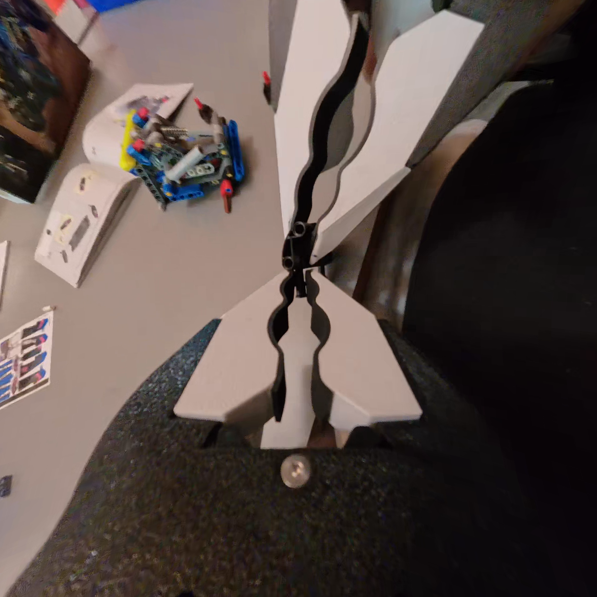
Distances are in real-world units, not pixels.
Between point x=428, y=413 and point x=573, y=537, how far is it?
9.5 centimetres.

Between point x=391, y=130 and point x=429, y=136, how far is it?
1.4 centimetres.

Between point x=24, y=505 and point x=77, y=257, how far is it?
22.0 centimetres.

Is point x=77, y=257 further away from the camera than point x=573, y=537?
Yes.

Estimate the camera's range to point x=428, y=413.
6.4 centimetres.

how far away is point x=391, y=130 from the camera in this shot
9.4 centimetres.

